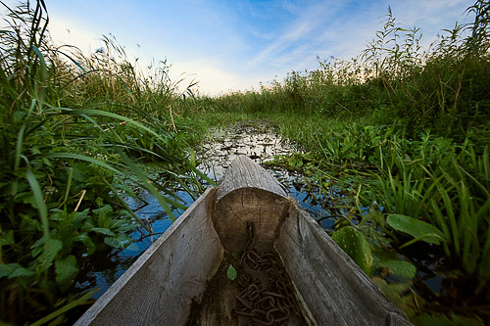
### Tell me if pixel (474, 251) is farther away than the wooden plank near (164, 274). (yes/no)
yes

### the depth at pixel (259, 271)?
71.4 centimeters

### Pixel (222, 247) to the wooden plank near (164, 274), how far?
27.1 centimeters

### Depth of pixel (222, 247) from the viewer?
78.0 centimeters

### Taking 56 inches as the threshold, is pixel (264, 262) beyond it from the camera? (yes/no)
no

